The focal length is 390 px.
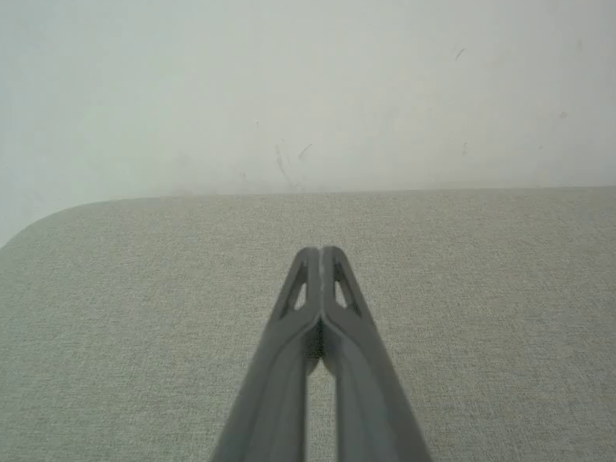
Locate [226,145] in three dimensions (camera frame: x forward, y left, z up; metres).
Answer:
(0.552, 0.117, 0.121)

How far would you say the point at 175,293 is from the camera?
0.309 metres

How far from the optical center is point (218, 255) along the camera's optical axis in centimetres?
34.4

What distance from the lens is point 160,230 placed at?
15.41 inches

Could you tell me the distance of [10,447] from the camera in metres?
0.226

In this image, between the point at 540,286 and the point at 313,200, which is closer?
the point at 540,286

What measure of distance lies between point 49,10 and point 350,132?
1.312 feet

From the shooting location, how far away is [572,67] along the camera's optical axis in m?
0.448

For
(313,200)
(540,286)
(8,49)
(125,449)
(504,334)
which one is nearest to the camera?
(125,449)

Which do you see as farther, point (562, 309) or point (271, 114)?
point (271, 114)

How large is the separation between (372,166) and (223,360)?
1.249 feet

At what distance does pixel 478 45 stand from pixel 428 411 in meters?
0.422

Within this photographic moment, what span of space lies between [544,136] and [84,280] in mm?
572

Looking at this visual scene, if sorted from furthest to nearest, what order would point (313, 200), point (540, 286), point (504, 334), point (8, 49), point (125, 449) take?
point (8, 49) > point (313, 200) > point (540, 286) > point (504, 334) > point (125, 449)

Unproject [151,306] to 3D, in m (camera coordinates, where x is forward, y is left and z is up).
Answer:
(0.301, 0.118, -0.057)

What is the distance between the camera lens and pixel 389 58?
46.1 centimetres

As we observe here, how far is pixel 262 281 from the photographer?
30.8 centimetres

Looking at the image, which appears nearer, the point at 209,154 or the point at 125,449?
the point at 125,449

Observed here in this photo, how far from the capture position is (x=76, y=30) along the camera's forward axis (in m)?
0.468

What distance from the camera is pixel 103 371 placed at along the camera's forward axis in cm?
25.8

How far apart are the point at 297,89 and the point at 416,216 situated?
24.2 cm

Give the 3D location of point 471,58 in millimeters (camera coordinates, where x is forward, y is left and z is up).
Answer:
(452, -201, 213)

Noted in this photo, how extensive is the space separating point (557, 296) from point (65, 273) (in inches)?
15.71
